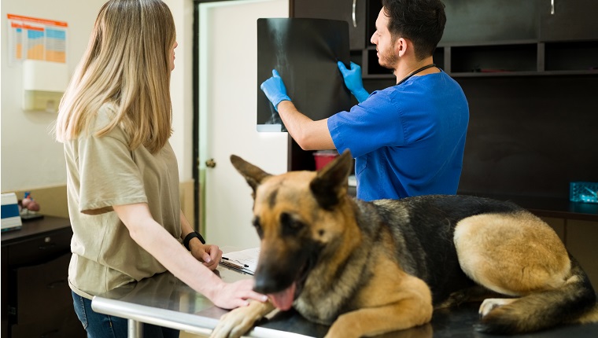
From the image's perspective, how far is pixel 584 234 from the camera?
3271 mm

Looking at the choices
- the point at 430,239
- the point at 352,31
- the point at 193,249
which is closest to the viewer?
the point at 430,239

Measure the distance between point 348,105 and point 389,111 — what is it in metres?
0.41

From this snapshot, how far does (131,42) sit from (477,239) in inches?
38.6

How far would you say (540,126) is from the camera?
3.49 metres

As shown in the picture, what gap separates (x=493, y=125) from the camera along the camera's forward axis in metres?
3.61

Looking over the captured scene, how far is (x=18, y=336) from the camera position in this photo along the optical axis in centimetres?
312

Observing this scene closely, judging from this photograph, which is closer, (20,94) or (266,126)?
(266,126)

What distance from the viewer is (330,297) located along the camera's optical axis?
1.21m

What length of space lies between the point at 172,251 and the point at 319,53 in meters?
0.98

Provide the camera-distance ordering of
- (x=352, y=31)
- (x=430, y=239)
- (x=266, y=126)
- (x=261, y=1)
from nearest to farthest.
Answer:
1. (x=430, y=239)
2. (x=266, y=126)
3. (x=352, y=31)
4. (x=261, y=1)

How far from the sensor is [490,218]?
1.41 meters

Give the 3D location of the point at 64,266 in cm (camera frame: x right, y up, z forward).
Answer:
(-131, -54, 331)

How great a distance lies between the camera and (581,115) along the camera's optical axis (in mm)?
3391

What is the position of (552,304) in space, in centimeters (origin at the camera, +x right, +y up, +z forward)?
(55, -29, 128)

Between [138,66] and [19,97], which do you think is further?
[19,97]

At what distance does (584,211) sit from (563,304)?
1.86 m

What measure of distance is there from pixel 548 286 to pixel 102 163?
107 centimetres

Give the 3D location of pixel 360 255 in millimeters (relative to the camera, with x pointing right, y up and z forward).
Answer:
(129, -181, 1230)

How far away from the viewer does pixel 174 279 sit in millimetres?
1627

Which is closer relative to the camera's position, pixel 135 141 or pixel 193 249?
pixel 135 141

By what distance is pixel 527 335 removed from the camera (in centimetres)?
124

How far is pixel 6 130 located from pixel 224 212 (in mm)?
1646
